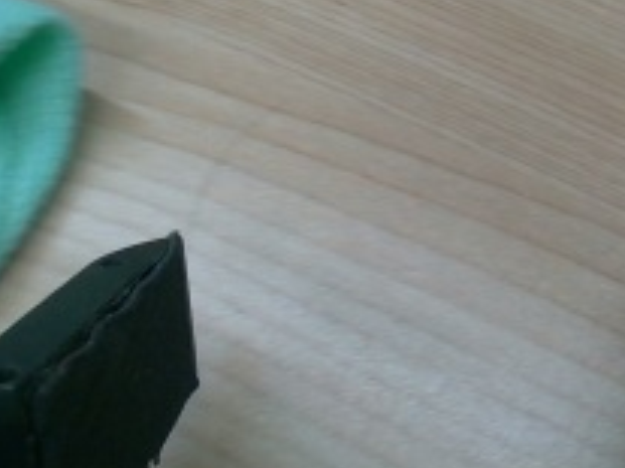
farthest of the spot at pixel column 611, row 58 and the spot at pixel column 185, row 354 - The spot at pixel column 611, row 58.
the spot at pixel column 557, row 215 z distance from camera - 0.12 m.
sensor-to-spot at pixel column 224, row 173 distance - 0.13 m.
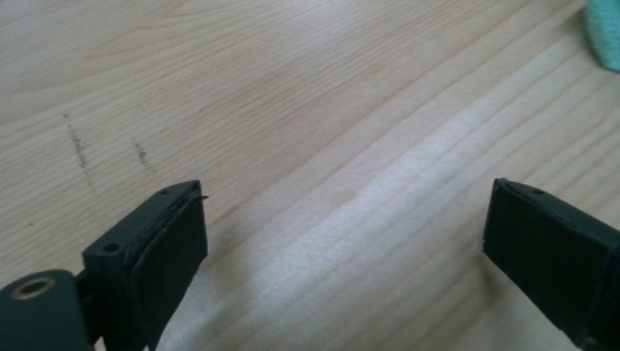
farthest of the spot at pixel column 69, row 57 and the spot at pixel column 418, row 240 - The spot at pixel column 69, row 57.
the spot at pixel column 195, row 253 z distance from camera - 0.09 m.
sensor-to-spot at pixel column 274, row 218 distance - 0.11 m.
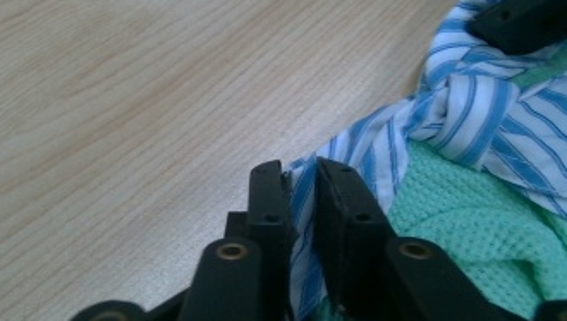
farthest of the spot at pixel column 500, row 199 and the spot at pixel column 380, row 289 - The spot at pixel column 500, row 199.
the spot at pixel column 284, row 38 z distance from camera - 0.14 m.
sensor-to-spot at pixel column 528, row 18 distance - 0.12 m.
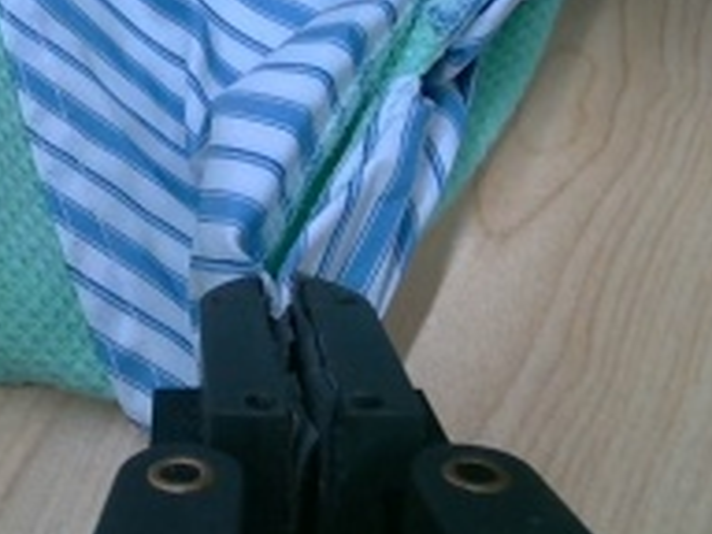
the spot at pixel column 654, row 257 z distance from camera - 0.15 m.
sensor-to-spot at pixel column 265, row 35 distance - 0.14 m.
